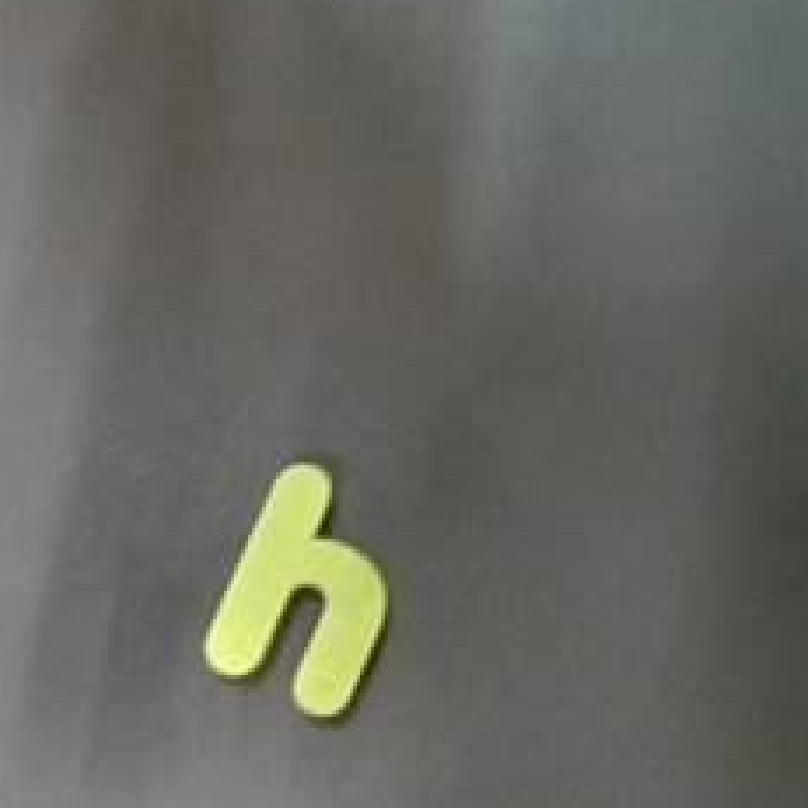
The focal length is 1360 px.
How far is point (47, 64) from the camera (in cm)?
22.9
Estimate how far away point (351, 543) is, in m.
0.209
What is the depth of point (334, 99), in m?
0.223
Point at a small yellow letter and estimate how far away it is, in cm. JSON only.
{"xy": [285, 557], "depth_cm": 20.6}
